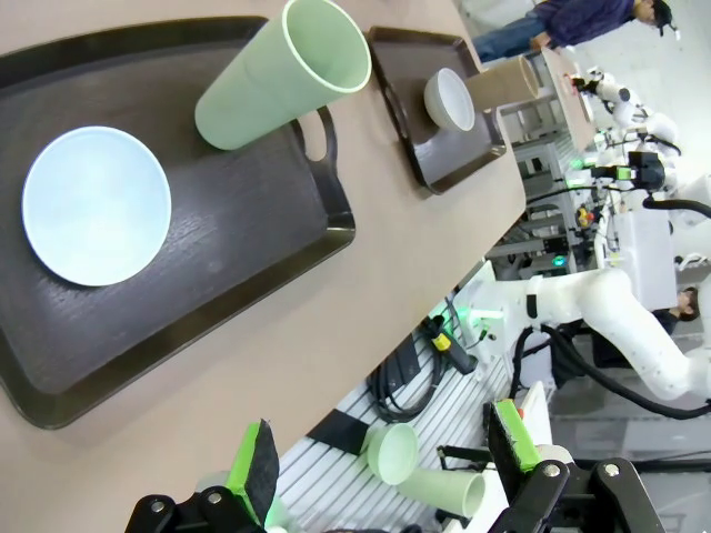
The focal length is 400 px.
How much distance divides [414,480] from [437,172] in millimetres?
553

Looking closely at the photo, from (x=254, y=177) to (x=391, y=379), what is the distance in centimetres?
43.6

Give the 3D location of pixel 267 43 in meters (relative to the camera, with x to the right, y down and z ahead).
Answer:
(-0.057, -0.162, 0.246)

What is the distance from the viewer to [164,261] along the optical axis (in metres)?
0.328

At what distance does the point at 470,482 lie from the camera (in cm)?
62.1

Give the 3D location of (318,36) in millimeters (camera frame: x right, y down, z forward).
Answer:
(-25, -196, 290)

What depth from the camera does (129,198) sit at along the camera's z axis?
263 mm

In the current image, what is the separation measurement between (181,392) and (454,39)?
0.805 metres

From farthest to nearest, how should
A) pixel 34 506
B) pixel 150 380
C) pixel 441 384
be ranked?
pixel 441 384
pixel 150 380
pixel 34 506

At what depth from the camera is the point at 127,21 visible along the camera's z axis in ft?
0.944

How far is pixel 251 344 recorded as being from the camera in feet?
1.323

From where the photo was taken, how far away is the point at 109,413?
275 mm

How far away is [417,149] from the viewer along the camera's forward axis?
0.619m

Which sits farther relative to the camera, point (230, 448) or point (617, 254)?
point (617, 254)

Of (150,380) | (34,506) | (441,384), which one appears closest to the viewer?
(34,506)

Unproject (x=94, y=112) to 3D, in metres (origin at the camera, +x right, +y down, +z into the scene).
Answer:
(-0.215, -0.138, 0.276)

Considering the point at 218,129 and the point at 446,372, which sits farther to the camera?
the point at 446,372

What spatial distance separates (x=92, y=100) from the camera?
0.897 feet

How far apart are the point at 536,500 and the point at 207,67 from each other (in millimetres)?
442

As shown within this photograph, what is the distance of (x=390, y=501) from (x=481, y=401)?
390mm

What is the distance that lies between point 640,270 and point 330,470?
6.635 feet

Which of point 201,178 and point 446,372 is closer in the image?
point 201,178

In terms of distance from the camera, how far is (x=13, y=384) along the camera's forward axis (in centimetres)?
21.0
